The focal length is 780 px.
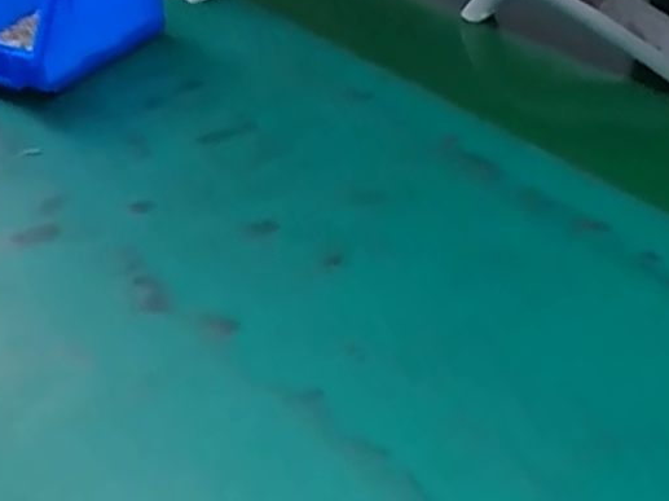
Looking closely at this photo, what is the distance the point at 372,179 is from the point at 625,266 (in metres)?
0.143

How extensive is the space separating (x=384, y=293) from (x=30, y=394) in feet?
0.538

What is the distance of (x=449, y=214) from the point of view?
41.4cm

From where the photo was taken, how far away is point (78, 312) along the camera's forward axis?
14.32 inches

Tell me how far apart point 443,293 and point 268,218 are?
101 mm

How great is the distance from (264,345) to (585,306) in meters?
0.153

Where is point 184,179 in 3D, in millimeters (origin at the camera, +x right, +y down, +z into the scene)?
(-86, -41, 444)

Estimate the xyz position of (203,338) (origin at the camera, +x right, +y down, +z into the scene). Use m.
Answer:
(-0.058, 0.039, 0.345)

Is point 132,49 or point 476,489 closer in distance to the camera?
point 476,489

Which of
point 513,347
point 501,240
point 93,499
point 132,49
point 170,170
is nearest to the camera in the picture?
point 93,499

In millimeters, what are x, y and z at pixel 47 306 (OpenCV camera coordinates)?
(-134, 26, 365)

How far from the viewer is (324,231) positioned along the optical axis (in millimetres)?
405

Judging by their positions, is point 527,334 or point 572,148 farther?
point 572,148

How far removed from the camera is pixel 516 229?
40.4 centimetres

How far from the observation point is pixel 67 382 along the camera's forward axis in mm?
331

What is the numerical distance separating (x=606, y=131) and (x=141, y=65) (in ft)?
1.172

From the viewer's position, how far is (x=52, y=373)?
0.334 meters

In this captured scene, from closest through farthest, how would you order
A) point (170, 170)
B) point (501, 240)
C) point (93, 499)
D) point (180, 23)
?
point (93, 499)
point (501, 240)
point (170, 170)
point (180, 23)

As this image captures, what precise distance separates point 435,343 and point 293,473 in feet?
0.327

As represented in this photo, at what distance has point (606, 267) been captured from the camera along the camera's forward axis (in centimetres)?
38.4

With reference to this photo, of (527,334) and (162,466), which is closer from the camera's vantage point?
(162,466)

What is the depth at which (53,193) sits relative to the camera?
0.425 m

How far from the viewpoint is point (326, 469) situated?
11.69 inches
